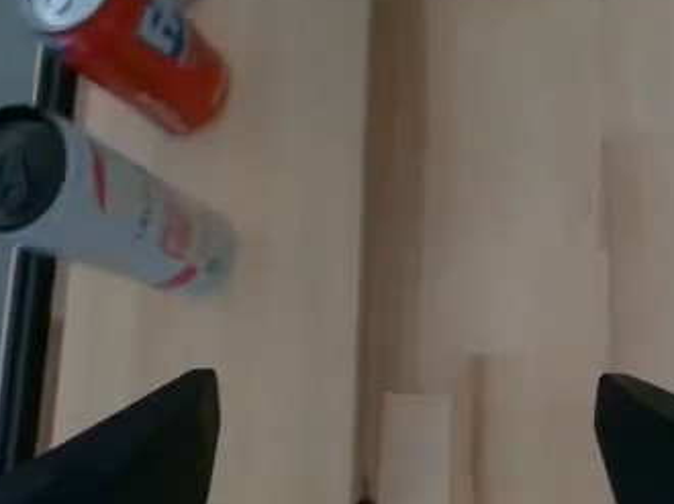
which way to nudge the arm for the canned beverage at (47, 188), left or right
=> left
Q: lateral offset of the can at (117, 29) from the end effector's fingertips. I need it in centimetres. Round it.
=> left: 13 cm
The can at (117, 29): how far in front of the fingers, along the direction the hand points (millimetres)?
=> around 253 mm
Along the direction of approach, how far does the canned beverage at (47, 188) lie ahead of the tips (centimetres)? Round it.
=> around 17 cm
